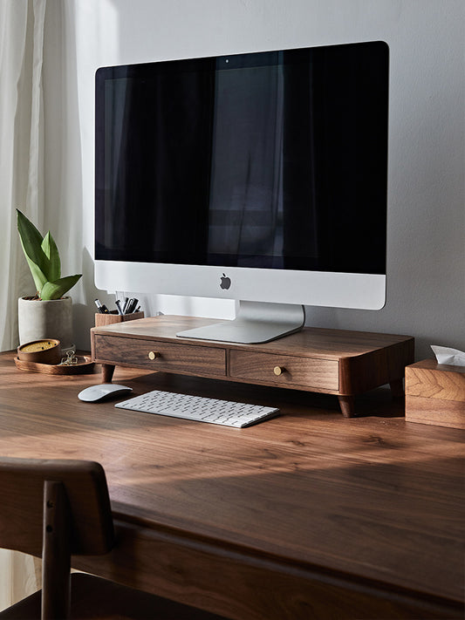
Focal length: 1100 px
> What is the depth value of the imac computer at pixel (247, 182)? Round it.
193 cm
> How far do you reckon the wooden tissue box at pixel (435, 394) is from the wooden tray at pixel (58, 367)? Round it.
74 cm
